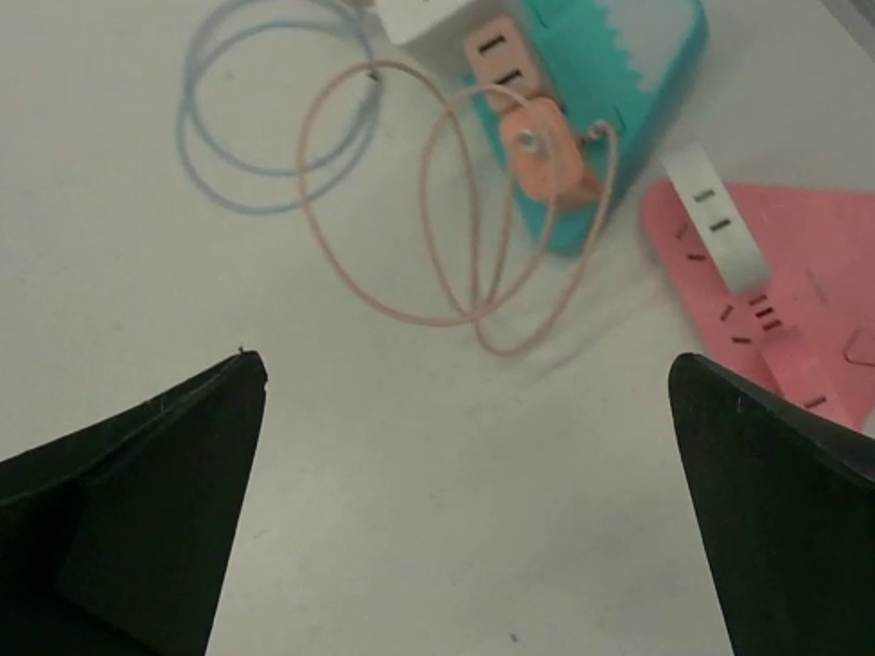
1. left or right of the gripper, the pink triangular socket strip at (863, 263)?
Pretty sure it's right.
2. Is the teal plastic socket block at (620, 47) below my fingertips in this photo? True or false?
False.
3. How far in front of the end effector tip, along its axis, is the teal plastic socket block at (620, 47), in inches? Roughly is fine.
Around 8 inches forward.
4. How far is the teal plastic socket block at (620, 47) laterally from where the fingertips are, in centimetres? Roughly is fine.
7 centimetres right to line up with the teal plastic socket block at (620, 47).
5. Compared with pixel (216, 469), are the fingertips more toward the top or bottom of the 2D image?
The fingertips are nearer the top of the 2D image than pixel (216, 469).
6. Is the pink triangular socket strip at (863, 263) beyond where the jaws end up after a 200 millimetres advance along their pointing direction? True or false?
false
